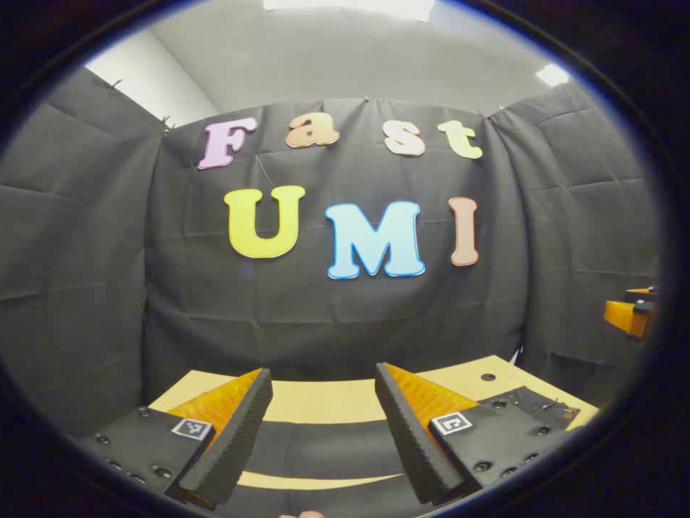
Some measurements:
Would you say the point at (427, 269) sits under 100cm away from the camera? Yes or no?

Yes

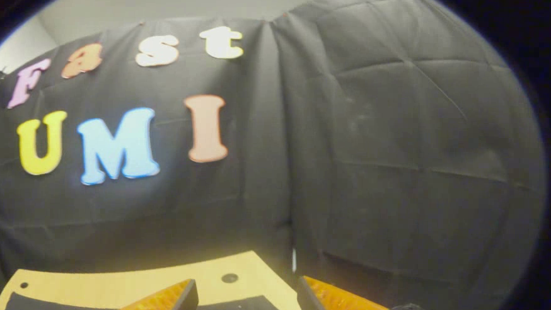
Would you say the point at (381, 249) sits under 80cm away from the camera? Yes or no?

Yes

